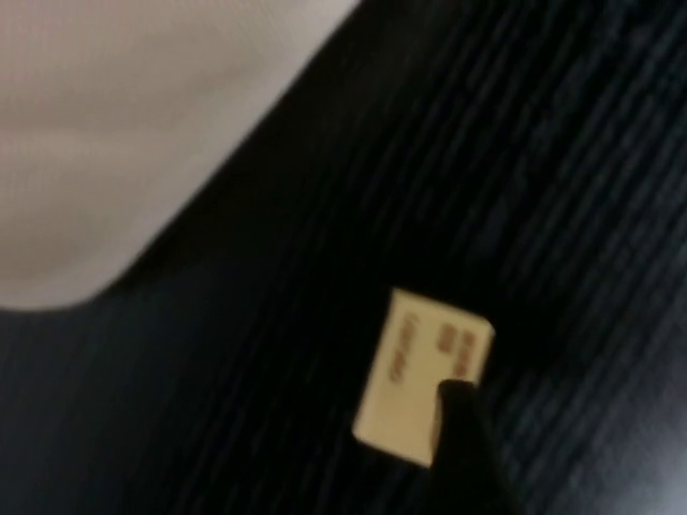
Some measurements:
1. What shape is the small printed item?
Roughly rectangular
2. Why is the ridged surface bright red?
The ridged surface isn't red; it is black or very dark.
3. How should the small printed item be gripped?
Gently, by opposite sides
4. what is distance of the eraser at 420,388 to the camera
A rough figure will do. Reply in plain English.
It's roughly 6 inches from the lens.
5. what's the real distance the surface at 657,299 to the surface at 258,334
A rough figure will do. Reply in plain English.
That's roughly 4 inches.
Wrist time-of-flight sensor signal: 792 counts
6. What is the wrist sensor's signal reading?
792 counts
